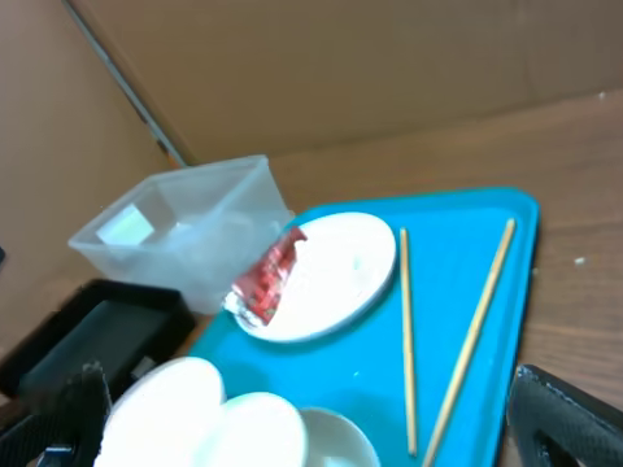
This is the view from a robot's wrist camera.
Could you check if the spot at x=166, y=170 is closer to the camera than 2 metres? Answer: yes
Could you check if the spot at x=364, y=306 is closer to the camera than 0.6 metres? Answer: yes
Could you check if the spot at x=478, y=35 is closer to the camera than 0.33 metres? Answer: no
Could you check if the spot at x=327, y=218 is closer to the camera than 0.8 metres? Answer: yes
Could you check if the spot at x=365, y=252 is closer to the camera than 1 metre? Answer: yes
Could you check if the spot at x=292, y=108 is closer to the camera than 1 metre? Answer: yes
